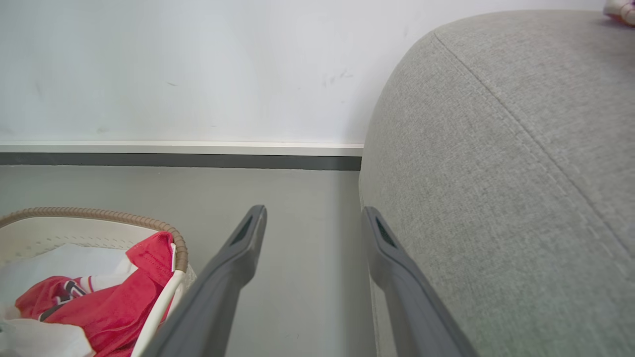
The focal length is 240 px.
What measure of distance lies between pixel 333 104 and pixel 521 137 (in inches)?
14.61

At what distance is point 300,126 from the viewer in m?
0.49

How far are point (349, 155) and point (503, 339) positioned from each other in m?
0.47

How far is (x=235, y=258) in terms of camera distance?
7.9cm

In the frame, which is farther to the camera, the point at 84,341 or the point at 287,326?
the point at 287,326

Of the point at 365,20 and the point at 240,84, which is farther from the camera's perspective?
the point at 240,84

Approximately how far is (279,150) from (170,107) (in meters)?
0.22

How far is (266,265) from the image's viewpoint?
410 mm

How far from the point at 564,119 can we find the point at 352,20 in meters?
0.33

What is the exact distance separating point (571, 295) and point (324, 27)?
1.341 ft

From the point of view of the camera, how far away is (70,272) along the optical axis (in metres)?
0.31

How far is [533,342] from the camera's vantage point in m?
0.08

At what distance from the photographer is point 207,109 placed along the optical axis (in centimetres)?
46.4

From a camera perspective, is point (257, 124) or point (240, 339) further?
point (257, 124)

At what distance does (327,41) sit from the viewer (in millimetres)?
370

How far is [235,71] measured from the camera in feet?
1.34

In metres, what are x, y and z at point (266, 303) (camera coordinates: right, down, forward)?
(-0.075, 0.164, 0.368)

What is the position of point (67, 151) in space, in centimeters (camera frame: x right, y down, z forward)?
(-57.0, -10.2, 52.8)

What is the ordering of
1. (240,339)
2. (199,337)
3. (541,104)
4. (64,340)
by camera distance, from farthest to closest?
(240,339)
(64,340)
(541,104)
(199,337)

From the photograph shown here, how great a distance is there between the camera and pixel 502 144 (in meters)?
0.12

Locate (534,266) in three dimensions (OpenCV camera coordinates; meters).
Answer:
(0.084, 0.027, 0.088)

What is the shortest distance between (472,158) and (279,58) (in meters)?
0.36

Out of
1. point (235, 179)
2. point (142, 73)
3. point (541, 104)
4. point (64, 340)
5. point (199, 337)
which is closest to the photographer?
point (199, 337)
